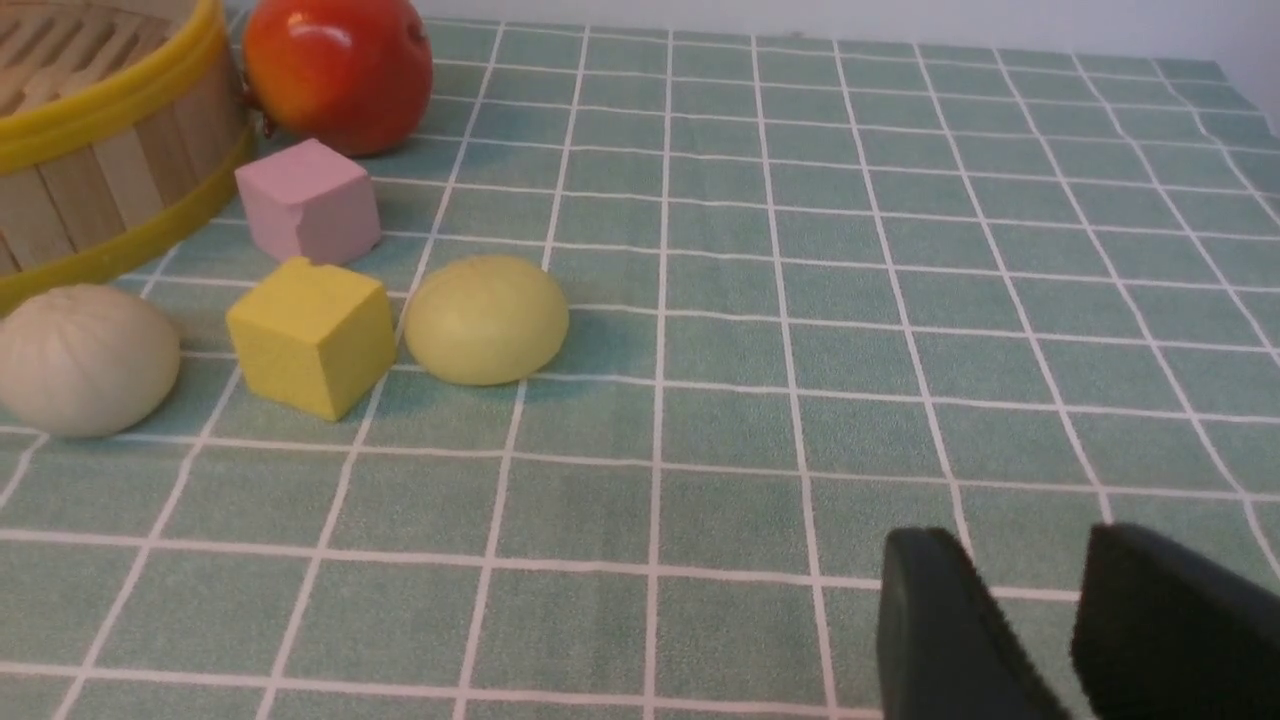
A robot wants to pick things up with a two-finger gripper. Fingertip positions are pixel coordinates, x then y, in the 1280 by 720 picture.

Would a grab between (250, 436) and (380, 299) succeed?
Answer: Yes

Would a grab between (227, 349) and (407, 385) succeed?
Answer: Yes

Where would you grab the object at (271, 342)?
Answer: [[239, 418], [394, 310]]

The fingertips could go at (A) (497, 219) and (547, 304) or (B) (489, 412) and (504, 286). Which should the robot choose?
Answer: B

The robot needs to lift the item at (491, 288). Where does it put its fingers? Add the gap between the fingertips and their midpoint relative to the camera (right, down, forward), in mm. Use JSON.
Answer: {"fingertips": [[394, 300], [581, 398]], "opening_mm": 87, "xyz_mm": [-62, -10, 322]}

